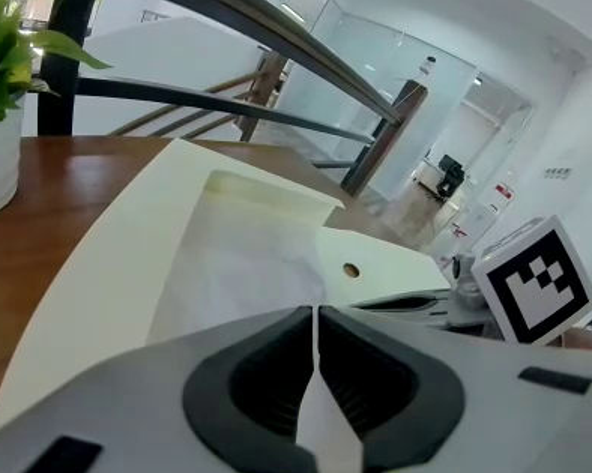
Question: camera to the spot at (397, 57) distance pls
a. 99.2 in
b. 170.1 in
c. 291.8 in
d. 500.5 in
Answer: a. 99.2 in

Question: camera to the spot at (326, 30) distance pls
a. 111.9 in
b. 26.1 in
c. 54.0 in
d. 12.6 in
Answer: a. 111.9 in

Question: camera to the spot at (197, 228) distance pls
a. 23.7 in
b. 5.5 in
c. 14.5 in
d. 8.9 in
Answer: d. 8.9 in

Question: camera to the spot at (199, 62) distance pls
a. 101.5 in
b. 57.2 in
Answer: b. 57.2 in

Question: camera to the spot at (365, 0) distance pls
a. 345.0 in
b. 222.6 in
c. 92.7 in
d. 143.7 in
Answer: c. 92.7 in

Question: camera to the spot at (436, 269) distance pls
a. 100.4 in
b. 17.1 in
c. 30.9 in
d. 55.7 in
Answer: b. 17.1 in

